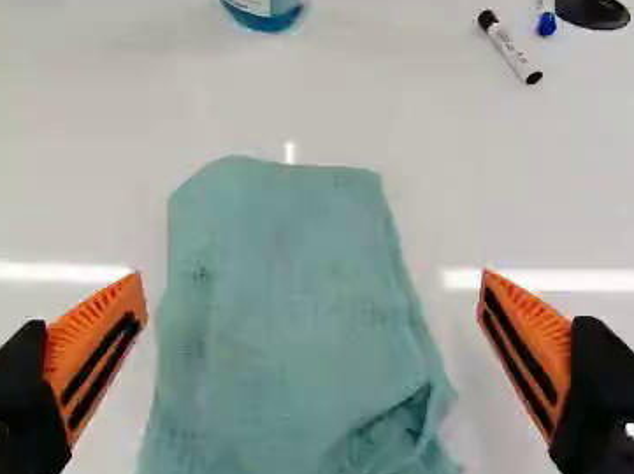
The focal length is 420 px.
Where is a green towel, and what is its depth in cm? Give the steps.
Location: (294, 359)
Endpoints: (157, 359), (456, 390)
Apparent size = √((456 - 157)² + (390 - 359)²) = 301 px
Actual size ≈ 17.2 cm
Depth = focal length · actual size / apparent size = 420 · 17.2 / 301 = 24.0 cm
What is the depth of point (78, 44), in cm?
47.3
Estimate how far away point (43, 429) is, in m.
0.114
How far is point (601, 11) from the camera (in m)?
0.498
